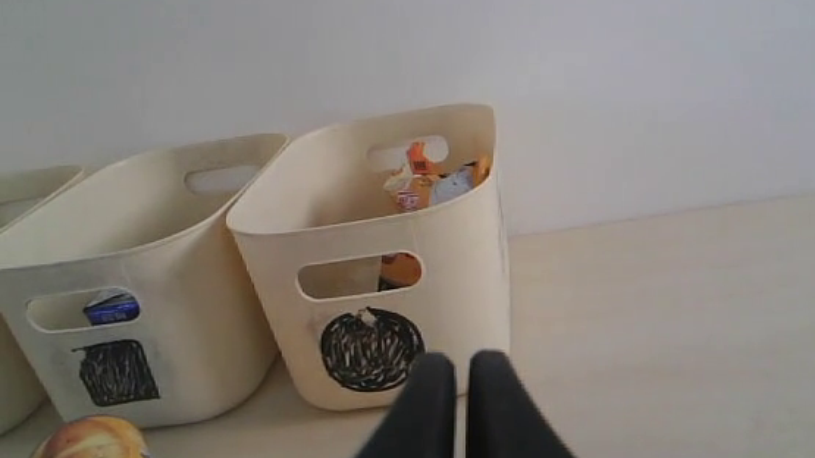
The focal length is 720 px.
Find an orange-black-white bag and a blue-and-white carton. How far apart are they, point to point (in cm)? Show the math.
Orange-black-white bag: at (426, 190), depth ≈ 51.5 cm
Blue-and-white carton: at (110, 310), depth ≈ 47.7 cm
Difference in the image plane ≈ 21.9 cm
Depth difference = 51.5 - 47.7 = 3.8 cm
Total distance = sqrt(difference in the image plane^2 + depth difference^2) = sqrt(21.9^2 + 3.8^2) = 22.2 cm
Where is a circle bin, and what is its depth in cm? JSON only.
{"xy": [441, 254], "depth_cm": 44.1}
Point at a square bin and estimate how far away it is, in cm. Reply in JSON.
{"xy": [191, 313], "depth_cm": 48.4}
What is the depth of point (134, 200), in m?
0.672
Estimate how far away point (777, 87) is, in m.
0.640
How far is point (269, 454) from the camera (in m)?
0.478
